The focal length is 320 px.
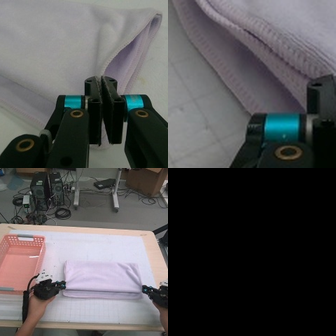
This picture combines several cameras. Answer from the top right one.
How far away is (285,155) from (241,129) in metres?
0.077

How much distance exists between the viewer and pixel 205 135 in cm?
14.3

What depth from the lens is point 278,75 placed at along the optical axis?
133mm

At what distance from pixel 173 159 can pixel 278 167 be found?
79mm

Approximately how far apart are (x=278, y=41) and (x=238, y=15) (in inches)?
1.02

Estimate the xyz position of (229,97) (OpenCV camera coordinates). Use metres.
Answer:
(-0.009, 0.006, 0.153)

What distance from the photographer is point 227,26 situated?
139mm

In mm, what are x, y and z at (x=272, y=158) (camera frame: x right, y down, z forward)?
(5, 16, 68)

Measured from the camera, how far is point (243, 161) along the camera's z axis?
3.01 inches

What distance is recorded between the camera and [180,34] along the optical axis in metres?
0.177

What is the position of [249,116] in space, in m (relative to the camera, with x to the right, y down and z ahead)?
(-0.001, 0.014, 0.145)

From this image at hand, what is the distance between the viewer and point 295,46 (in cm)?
11.9

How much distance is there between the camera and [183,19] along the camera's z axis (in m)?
0.173

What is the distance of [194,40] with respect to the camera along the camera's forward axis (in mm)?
169

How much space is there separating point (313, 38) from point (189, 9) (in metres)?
0.078

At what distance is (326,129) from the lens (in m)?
0.077

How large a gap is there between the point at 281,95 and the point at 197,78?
0.139 ft

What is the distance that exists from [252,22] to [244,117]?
1.65 inches
